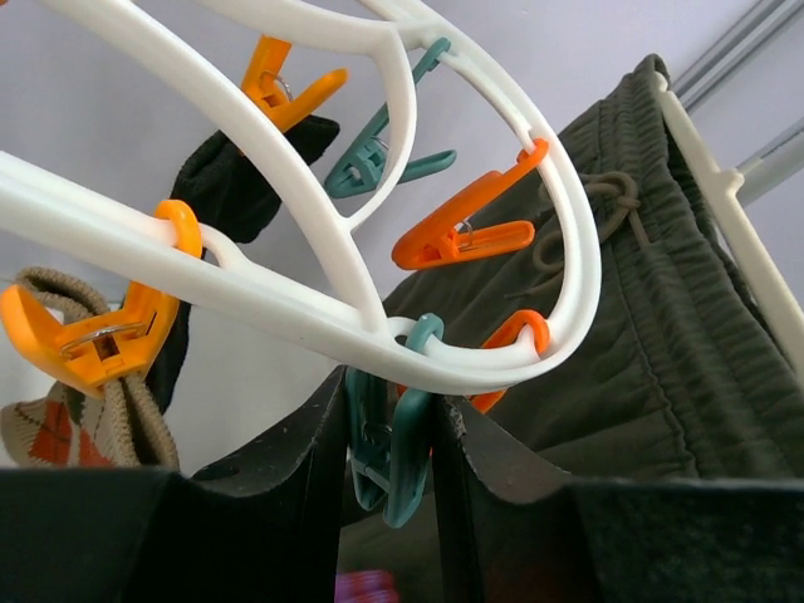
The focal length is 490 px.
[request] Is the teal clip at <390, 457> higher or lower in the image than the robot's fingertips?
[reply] lower
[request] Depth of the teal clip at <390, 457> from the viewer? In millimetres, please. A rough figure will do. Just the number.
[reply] 131
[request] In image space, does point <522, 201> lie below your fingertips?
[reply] no
